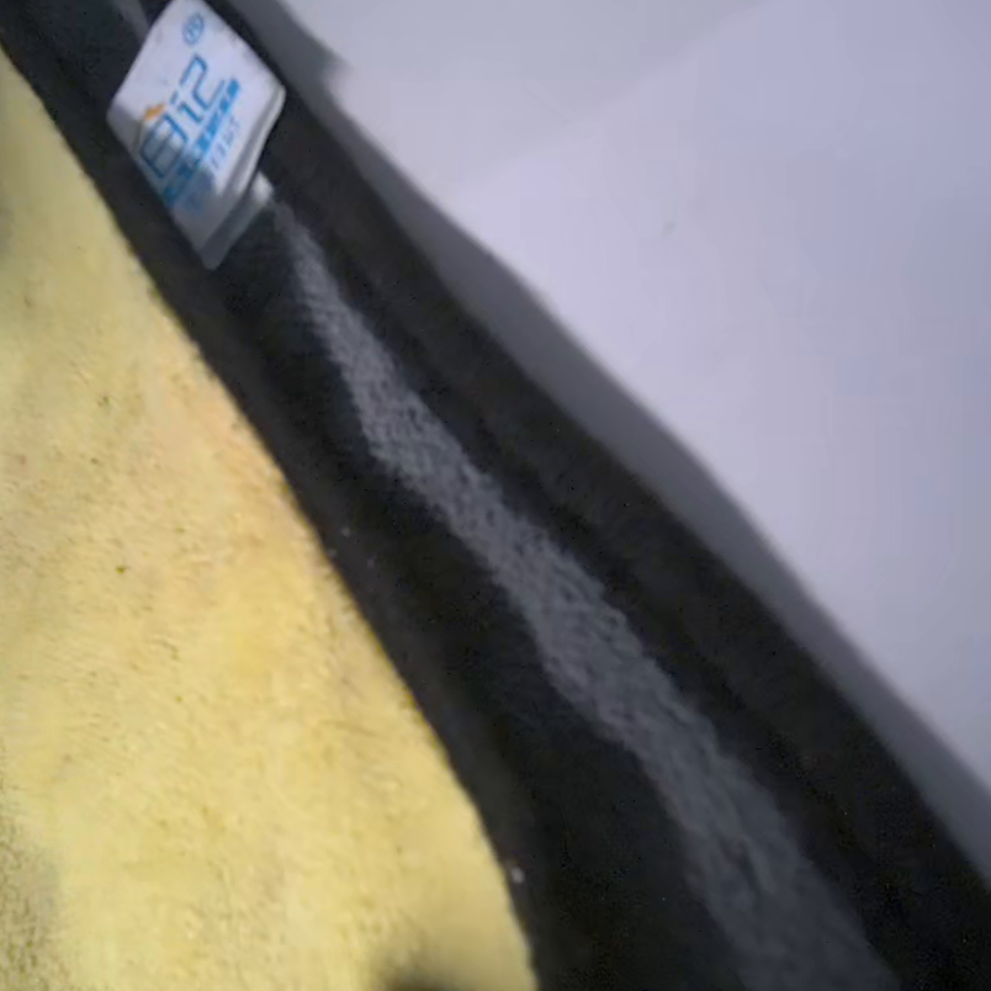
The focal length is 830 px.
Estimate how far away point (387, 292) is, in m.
0.092
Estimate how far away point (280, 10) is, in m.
0.107
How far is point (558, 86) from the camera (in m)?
0.082
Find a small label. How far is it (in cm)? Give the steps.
Location: (196, 137)
Endpoints: (146, 178), (264, 62)
Apparent span = √((264 - 146)² + (178 - 62)²) = 165 px
True span ≈ 2.4 cm
Distance from the camera = focal length × true span / apparent span = 830 × 2.4 / 165 = 12.1 cm
